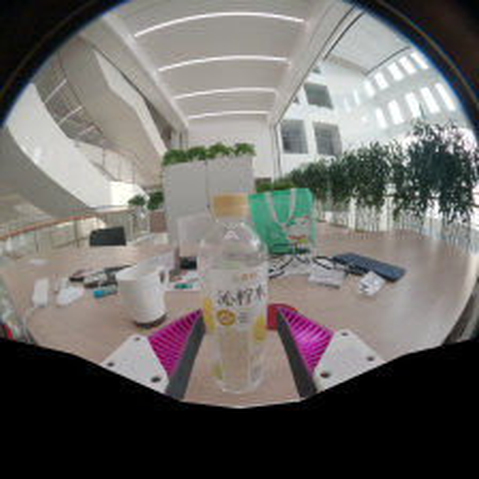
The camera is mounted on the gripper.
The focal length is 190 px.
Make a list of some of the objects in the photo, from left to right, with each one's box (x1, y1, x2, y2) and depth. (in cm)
black chair: [90, 227, 126, 246]; 145.8 cm
white mug: [115, 263, 169, 327]; 28.1 cm
green potted plant: [128, 195, 148, 231]; 327.4 cm
green potted plant: [148, 190, 165, 212]; 320.6 cm
green potted plant: [160, 150, 188, 167]; 295.7 cm
white cabinet: [163, 156, 254, 242]; 298.8 cm
green potted plant: [186, 145, 207, 160]; 296.7 cm
green potted plant: [207, 141, 233, 158]; 297.5 cm
green potted plant: [233, 143, 257, 158]; 299.2 cm
green gift bag: [248, 188, 316, 252]; 70.5 cm
green potted plant: [327, 152, 355, 227]; 299.7 cm
dark blue keyboard: [331, 252, 406, 282]; 39.6 cm
green potted plant: [351, 141, 391, 231]; 210.8 cm
clear plastic packet: [357, 272, 385, 297]; 36.3 cm

